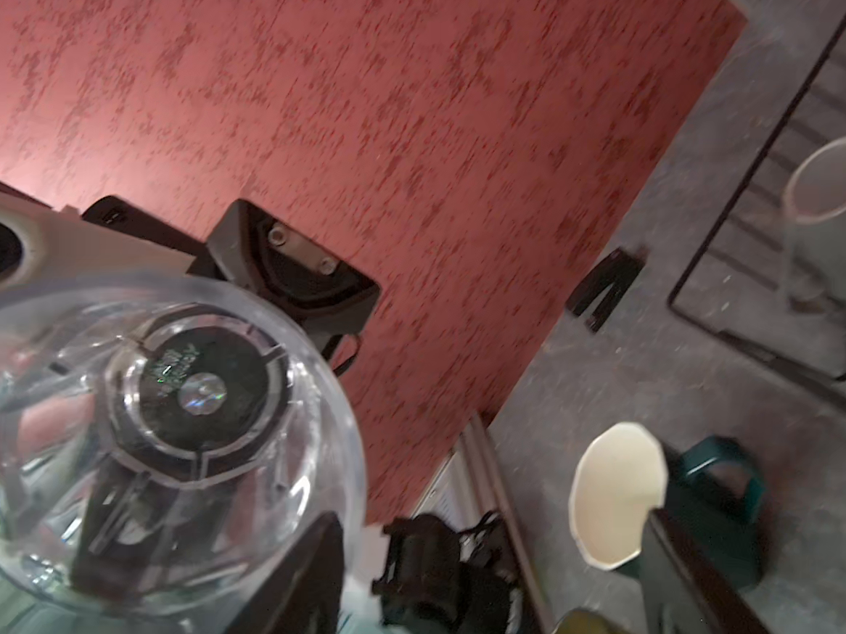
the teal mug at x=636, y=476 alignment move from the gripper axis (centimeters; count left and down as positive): (-10.5, 19.2)
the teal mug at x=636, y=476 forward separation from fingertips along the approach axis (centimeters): 18.5
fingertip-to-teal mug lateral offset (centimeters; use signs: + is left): -10.5
